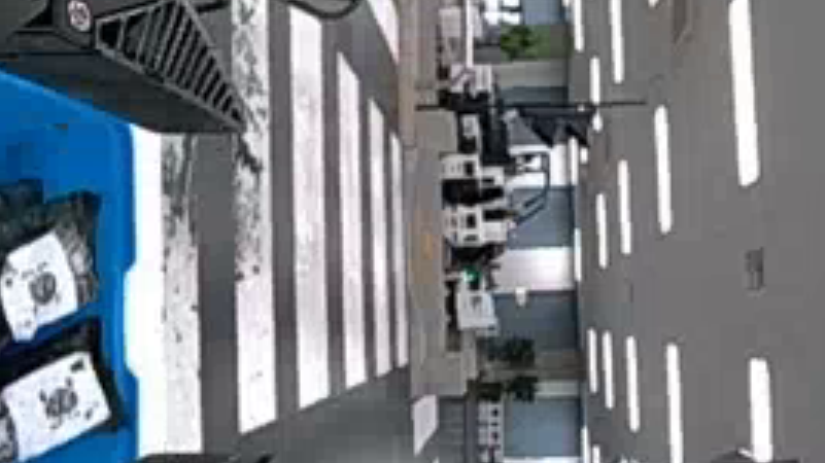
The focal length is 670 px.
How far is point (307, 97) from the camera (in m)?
3.763
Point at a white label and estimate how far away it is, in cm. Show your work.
Location: (54, 399)
Endpoints: (16, 423), (96, 383)
Size in the image = sqrt((96 - 16)^2 + (423 - 383)^2) = 89 px
Physical size: about 5.9 cm
Depth = focal length * physical size / size in the image = 670 * 5.9 / 89 = 44.4 cm
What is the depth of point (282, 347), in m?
3.205
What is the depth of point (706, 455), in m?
5.523
